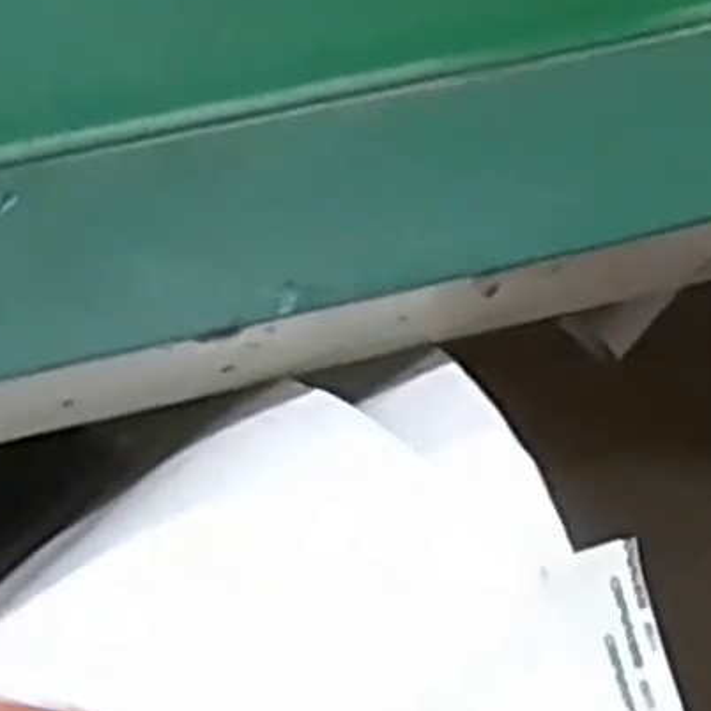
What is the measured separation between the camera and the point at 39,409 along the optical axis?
1.070 ft

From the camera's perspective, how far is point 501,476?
1.066 feet

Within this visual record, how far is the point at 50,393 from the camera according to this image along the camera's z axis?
324mm

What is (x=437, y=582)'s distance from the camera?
0.312 meters

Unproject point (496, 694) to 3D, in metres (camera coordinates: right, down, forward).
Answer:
(0.032, 0.077, 0.310)

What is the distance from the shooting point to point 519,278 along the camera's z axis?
328 mm

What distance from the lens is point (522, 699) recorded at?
1.025 feet

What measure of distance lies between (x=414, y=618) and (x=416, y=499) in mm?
28

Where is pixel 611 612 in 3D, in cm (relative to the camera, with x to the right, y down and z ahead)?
(6.2, 6.2, 32.7)

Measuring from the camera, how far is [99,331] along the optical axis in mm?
324

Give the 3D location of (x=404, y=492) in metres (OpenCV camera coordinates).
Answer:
(0.012, 0.033, 0.321)

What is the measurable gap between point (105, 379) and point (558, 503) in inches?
4.53

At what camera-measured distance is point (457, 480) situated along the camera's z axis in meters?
0.322

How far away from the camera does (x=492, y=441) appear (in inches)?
12.96

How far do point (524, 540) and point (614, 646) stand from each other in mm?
34
